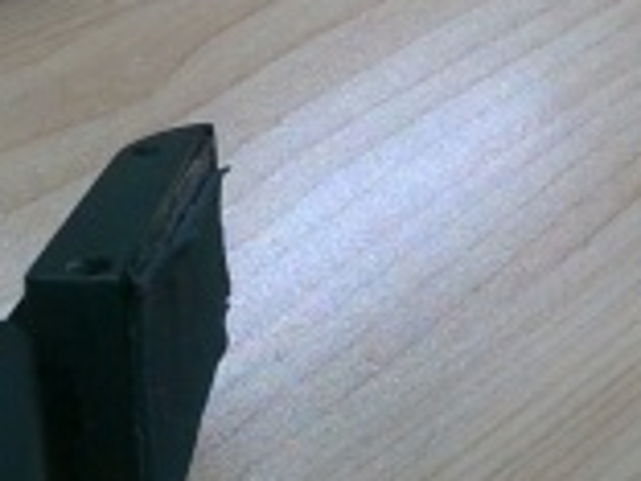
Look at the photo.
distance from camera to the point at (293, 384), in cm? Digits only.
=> 14.9
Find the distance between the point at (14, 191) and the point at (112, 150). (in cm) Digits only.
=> 1.8
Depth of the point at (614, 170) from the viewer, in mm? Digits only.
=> 177
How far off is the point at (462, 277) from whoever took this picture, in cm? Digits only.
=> 16.2
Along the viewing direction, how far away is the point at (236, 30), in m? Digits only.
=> 0.177
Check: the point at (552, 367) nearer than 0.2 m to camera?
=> yep
